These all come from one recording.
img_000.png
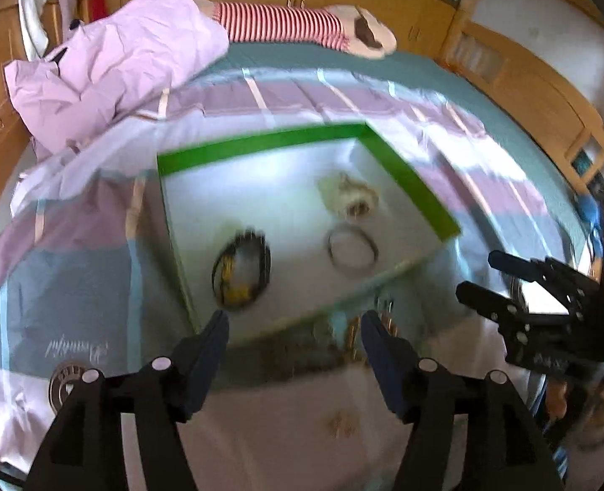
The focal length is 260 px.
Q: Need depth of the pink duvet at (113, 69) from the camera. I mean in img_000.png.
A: I'd say 0.319 m.
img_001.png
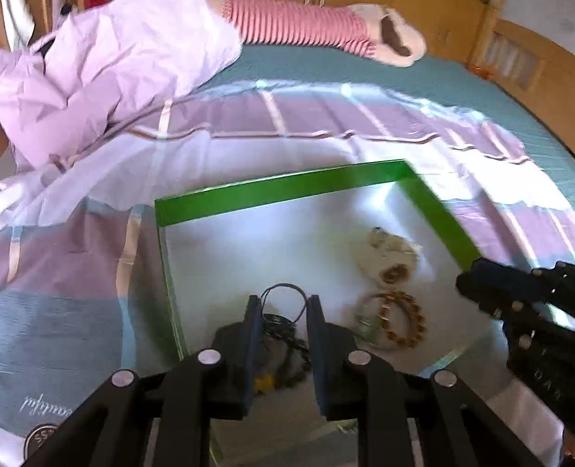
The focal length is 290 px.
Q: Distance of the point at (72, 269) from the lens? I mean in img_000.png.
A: It's 0.206 m away.
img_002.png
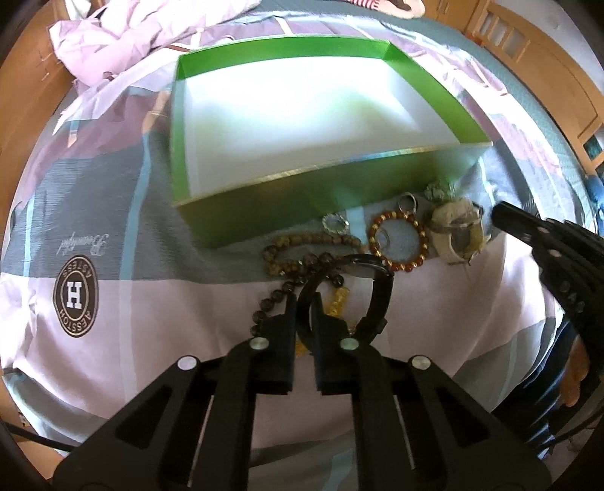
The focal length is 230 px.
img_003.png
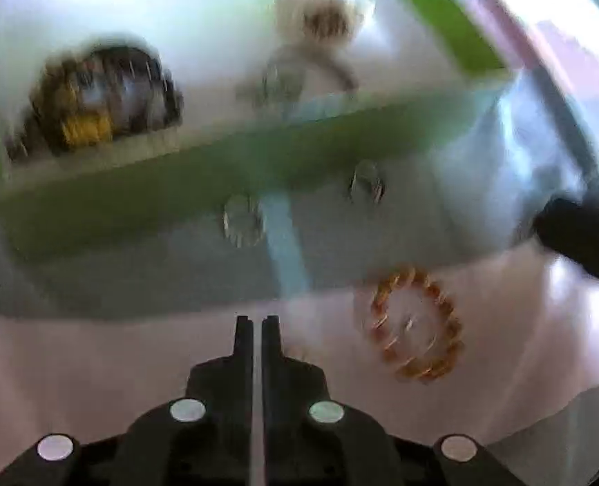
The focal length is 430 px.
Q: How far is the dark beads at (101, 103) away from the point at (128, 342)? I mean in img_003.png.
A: It comes to 0.114 m.
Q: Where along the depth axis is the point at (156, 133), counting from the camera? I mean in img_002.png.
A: I'd say 0.193 m.
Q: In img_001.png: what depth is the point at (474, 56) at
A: Somewhere near 1.161 m.
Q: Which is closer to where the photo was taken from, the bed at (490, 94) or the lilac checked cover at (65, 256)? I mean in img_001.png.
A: The lilac checked cover, by the look of it.
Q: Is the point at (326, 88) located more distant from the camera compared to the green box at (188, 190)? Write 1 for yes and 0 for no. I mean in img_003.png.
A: 1
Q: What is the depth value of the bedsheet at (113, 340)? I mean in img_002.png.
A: Roughly 0.134 m from the viewpoint.
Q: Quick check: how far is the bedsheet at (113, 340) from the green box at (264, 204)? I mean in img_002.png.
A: About 0.172 m apart.
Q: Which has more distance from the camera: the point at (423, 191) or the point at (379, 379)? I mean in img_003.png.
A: The point at (423, 191) is more distant.
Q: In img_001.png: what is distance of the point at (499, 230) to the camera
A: The point at (499, 230) sits about 0.348 m away.
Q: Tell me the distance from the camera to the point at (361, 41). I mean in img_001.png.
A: The camera is 0.801 m from the point at (361, 41).
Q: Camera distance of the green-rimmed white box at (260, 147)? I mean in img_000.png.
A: Around 0.286 m.
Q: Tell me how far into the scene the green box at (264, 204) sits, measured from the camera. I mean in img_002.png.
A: Somewhere near 0.134 m.
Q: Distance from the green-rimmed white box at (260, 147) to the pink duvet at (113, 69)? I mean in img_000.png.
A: It comes to 0.403 m.
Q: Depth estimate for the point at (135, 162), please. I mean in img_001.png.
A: The point at (135, 162) sits about 0.344 m away.
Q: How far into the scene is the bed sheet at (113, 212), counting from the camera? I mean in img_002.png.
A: Its depth is about 0.172 m.
